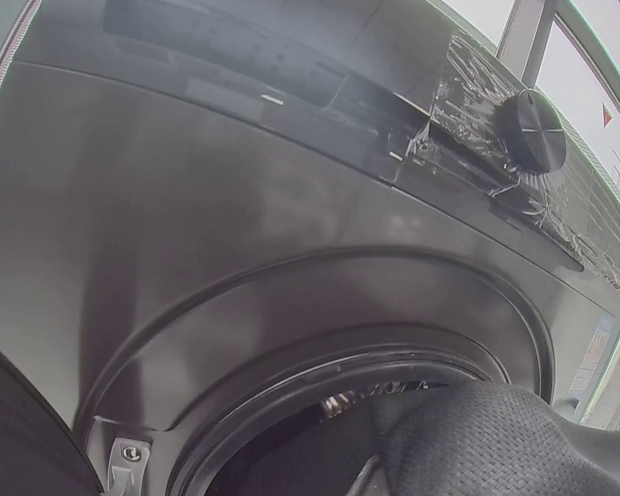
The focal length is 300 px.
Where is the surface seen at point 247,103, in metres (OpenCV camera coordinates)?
(-0.031, -0.066, 0.138)

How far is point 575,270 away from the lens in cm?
20.2

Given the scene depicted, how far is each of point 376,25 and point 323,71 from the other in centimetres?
4.3

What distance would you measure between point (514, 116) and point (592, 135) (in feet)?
5.067

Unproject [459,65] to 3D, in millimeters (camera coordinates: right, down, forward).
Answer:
(83, -116, 156)

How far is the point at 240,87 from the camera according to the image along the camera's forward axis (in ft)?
0.446

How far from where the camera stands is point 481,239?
6.88 inches

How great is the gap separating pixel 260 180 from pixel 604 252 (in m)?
0.323

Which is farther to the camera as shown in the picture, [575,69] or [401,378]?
[575,69]

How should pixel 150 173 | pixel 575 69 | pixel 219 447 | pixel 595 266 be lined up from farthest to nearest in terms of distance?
pixel 575 69 → pixel 595 266 → pixel 219 447 → pixel 150 173

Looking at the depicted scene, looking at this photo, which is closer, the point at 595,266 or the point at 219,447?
the point at 219,447

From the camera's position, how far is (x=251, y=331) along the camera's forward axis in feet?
0.522

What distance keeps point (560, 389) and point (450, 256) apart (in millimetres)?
255

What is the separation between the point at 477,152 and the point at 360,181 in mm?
75

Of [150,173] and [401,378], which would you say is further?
[401,378]

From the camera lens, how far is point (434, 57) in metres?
0.151

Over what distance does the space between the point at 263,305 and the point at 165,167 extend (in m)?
0.081

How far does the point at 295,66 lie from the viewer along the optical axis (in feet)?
0.445

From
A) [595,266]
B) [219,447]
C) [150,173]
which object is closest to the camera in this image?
[150,173]

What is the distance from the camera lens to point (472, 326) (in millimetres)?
195

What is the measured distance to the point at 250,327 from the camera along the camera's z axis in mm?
159

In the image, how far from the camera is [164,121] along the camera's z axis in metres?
0.132

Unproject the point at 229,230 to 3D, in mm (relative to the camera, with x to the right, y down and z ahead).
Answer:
(-38, -8, 146)
